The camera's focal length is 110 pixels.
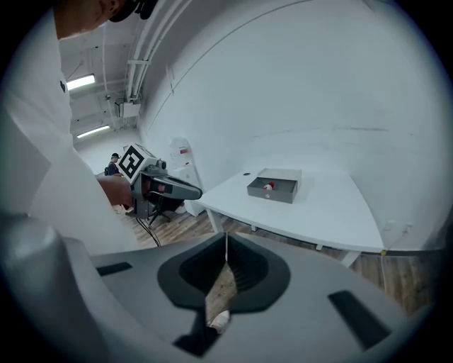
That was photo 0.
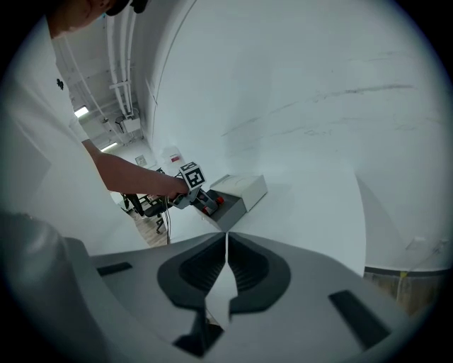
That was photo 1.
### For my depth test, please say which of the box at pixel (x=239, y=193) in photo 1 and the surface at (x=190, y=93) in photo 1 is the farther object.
Looks like the surface at (x=190, y=93) in photo 1.

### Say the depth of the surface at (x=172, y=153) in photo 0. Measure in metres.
Maybe 1.258 m.

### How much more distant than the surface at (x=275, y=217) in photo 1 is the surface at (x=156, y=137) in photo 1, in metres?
Something like 1.591 m.

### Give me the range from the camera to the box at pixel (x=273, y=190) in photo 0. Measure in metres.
I'd say 0.443 m.

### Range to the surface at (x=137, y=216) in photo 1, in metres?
Around 2.426 m.

